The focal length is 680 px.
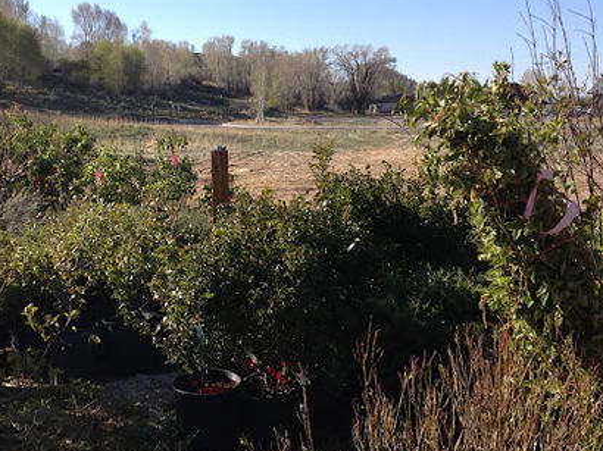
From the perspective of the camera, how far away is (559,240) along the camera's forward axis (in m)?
2.55

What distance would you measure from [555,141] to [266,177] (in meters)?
15.2

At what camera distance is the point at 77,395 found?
4.02 m

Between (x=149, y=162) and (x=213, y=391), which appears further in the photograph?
(x=149, y=162)

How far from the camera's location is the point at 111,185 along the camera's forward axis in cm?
749

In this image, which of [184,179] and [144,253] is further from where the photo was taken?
[184,179]

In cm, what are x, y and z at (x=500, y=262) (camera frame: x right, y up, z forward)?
(75, -14, 268)

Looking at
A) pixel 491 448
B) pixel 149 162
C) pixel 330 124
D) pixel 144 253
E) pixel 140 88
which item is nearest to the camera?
pixel 491 448

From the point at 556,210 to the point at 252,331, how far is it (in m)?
1.66

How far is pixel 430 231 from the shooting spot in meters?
5.08

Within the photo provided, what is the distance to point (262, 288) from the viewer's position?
350 centimetres

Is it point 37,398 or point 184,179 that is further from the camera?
point 184,179

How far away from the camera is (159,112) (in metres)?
61.3

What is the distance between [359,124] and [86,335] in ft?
161

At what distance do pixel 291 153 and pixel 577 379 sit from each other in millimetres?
22836

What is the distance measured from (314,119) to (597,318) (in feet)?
203

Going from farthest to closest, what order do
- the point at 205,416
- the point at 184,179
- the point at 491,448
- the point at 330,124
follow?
the point at 330,124 > the point at 184,179 > the point at 205,416 > the point at 491,448

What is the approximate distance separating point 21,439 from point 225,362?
1145 millimetres

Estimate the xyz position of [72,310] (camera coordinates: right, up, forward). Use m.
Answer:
(-1.35, -0.50, 3.93)

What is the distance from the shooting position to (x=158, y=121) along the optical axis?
49924 millimetres

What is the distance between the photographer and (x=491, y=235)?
2637 mm

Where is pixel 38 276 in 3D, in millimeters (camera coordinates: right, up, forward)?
(-1783, -350, 4514)

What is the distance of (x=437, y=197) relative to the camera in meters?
5.16
